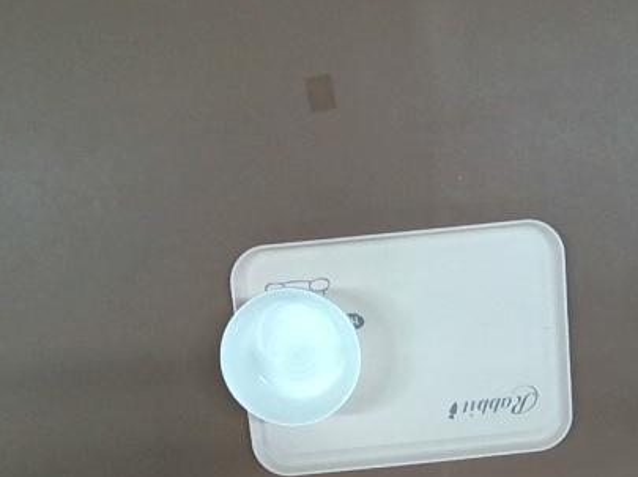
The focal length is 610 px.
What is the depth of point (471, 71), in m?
0.538
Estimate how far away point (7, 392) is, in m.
0.577
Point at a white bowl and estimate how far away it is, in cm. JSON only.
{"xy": [292, 356], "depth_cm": 55.9}
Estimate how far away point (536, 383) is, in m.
0.582
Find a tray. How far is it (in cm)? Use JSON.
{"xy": [492, 323], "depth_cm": 57.3}
